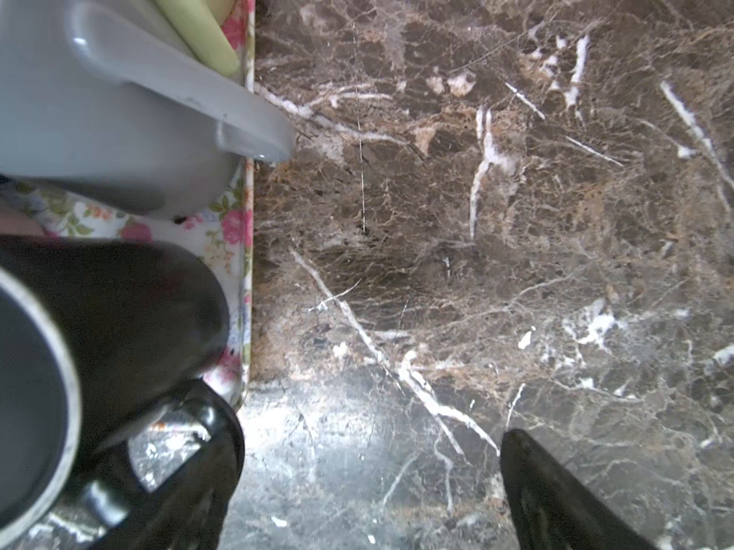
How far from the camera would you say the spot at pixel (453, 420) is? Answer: That's 18.9cm.
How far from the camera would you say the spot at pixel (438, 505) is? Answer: That's 19.1cm.
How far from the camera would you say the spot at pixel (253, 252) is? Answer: That's 16.0cm.
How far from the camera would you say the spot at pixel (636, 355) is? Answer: That's 19.2cm.
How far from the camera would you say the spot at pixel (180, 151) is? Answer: That's 12.2cm.
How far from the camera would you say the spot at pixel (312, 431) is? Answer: That's 18.4cm.
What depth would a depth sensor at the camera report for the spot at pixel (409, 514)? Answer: The camera is 19.1cm from the spot at pixel (409, 514).
